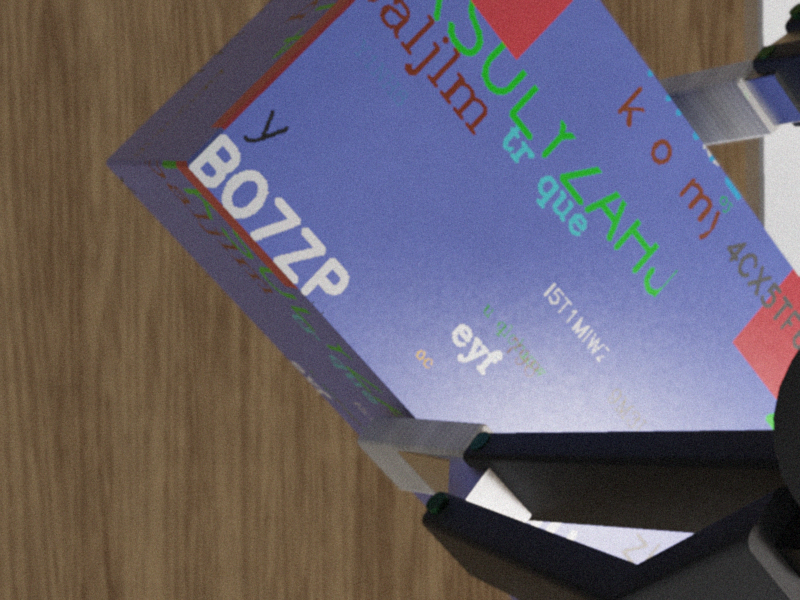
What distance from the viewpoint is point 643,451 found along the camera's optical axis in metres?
0.25

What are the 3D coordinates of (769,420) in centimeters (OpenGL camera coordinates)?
(8.9, -2.9, -35.6)

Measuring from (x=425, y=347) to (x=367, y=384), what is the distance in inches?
0.68

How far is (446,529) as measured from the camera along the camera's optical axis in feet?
0.89

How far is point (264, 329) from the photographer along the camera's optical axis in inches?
13.98

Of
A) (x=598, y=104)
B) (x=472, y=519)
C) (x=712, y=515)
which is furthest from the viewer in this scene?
(x=598, y=104)

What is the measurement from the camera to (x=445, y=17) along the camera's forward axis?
30.7cm

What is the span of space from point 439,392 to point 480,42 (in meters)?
0.07

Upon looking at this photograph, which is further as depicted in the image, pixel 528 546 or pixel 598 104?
pixel 598 104

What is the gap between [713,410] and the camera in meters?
0.35

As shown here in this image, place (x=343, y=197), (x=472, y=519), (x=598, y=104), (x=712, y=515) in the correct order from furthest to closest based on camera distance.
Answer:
1. (x=598, y=104)
2. (x=343, y=197)
3. (x=472, y=519)
4. (x=712, y=515)

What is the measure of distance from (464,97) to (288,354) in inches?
3.28

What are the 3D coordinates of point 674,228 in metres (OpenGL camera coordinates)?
(0.063, 0.016, -0.338)

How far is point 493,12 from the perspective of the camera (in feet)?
1.02

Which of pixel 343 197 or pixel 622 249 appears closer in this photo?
pixel 343 197

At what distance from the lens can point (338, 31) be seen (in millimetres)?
297

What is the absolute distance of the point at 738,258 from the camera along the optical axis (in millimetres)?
347

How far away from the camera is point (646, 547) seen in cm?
34.3

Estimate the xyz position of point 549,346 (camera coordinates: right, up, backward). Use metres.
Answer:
(0.033, -0.010, -0.326)

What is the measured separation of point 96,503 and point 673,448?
1445mm

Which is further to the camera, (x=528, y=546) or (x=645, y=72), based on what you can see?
(x=645, y=72)

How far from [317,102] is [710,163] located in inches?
3.90

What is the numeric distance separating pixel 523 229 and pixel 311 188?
5.1 cm
